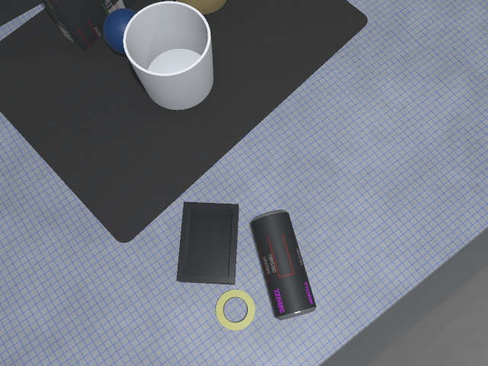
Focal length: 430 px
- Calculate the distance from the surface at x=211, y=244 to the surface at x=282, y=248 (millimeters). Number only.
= 105
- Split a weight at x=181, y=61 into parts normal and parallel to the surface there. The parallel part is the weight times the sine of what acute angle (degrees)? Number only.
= 0
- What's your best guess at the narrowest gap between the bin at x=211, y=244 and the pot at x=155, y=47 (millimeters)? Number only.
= 152
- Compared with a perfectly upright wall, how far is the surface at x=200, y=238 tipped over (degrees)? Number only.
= 90
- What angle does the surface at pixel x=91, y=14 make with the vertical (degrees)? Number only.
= 0
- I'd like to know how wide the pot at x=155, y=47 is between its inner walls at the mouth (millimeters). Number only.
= 110
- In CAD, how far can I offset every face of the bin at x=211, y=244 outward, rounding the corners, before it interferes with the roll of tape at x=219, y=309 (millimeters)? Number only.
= 7
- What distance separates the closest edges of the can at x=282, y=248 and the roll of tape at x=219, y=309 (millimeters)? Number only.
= 23
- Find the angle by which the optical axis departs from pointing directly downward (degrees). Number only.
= 17
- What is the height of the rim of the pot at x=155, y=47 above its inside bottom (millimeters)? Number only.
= 98
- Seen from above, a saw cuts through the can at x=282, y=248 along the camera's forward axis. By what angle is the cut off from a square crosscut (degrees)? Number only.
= 75
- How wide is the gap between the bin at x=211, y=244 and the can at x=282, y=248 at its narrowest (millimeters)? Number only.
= 17
